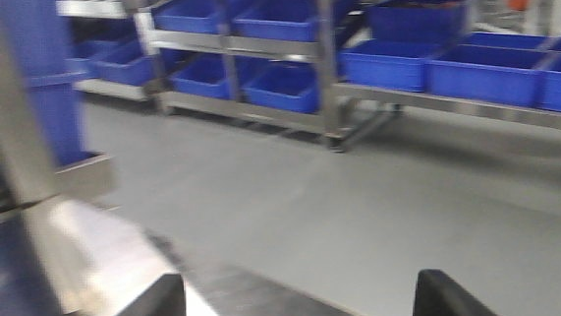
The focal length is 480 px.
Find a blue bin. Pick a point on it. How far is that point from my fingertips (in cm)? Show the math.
Where the fingertips would meet: pixel (304, 304), depth ≈ 12.0 cm
Blue bin: pixel (492, 75), depth ≈ 188.7 cm
Ahead = object depth − fingertip depth = 188.7 − 12.0 = 176.7 cm
Right of the fingertips ≈ 72.9 cm
Down from the fingertips ≈ -44.4 cm
Distance = √(ahead² + right² + down²) = √(176.7² + 72.9² + (-44.4)²) = 196.2 cm
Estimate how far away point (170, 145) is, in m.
2.675
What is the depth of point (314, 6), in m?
2.163
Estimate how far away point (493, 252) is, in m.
1.775
